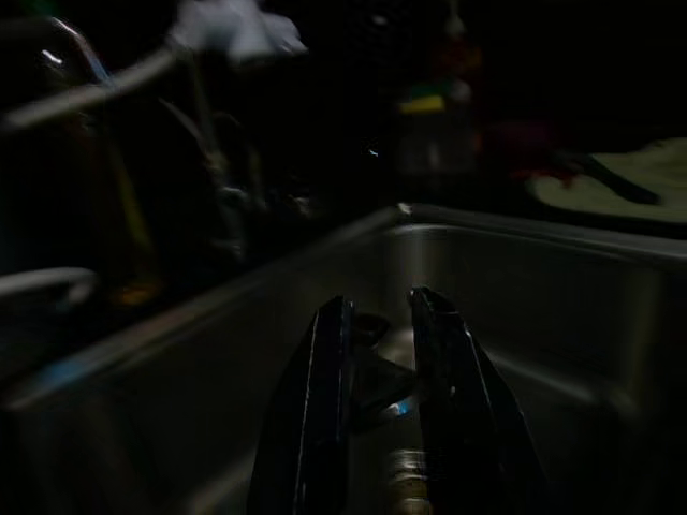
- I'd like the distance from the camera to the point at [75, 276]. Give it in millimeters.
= 342
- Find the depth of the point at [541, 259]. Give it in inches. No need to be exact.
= 19
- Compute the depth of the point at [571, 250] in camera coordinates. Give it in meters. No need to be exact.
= 0.47
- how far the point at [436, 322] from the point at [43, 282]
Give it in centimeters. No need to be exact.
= 33
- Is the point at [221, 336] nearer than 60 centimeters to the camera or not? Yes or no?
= Yes
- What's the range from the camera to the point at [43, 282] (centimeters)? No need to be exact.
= 32
